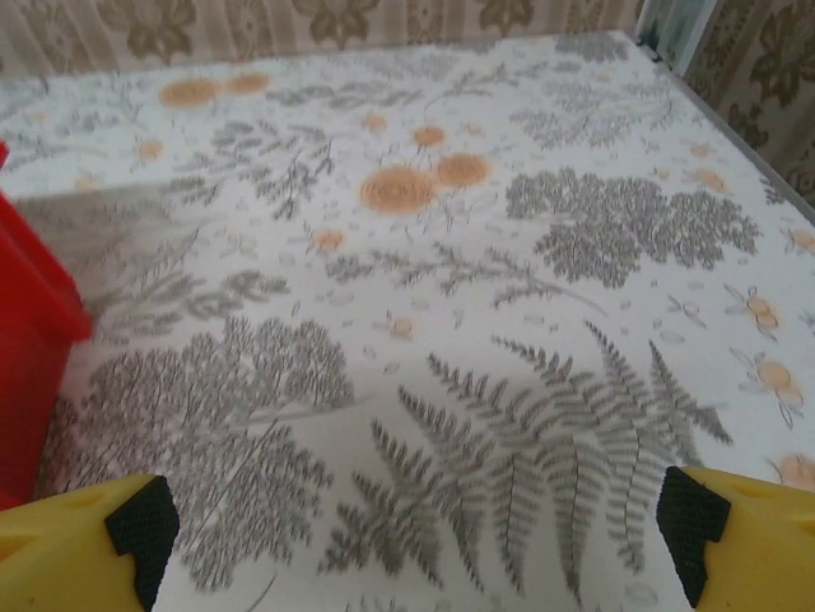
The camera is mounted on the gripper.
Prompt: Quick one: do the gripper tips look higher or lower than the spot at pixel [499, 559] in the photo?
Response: Higher.

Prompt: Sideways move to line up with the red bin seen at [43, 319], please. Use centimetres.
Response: 14.1 centimeters to the left.

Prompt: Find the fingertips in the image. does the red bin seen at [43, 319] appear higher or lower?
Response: Higher.

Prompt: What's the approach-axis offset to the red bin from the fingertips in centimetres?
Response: Roughly 10.0 centimeters.

